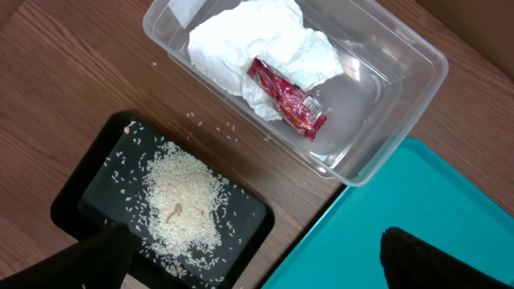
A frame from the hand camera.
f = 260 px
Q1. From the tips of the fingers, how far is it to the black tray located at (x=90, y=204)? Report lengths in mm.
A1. 395 mm

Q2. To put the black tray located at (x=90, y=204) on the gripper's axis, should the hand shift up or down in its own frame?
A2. down

